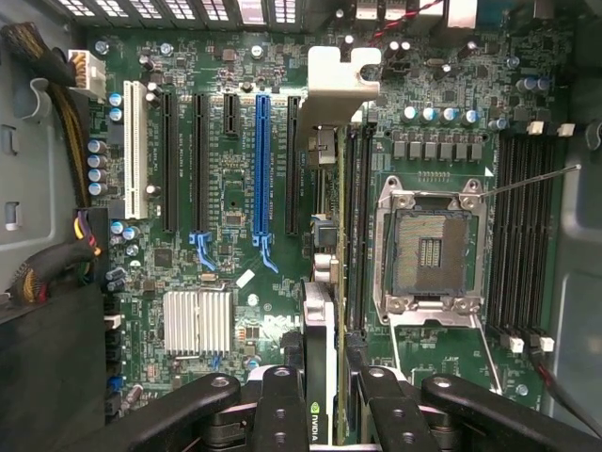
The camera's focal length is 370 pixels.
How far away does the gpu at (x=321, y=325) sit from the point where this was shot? about 0.134 metres
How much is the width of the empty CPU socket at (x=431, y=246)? about 0.078 metres
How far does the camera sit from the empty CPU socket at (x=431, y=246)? about 0.254 metres
